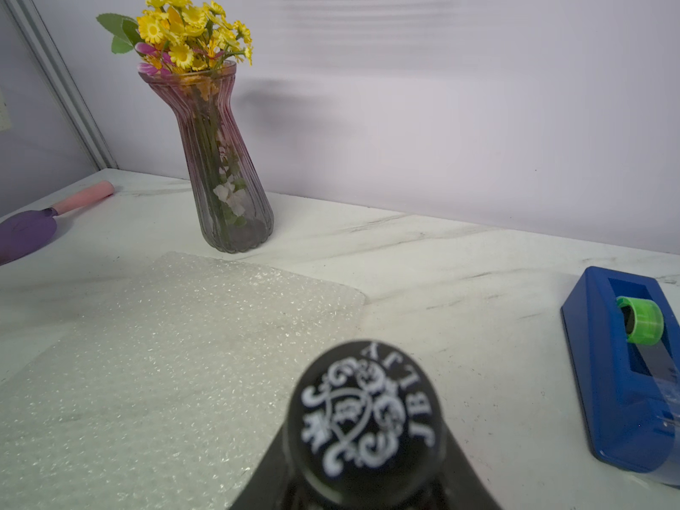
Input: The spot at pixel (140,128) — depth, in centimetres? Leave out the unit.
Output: 62.5
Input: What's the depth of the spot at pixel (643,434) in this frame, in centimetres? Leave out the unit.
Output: 17.9
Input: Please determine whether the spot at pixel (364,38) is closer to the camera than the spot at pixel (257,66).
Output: yep
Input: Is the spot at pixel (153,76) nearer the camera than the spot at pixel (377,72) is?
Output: yep
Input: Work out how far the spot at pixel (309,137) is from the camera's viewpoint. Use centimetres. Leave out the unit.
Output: 50.0
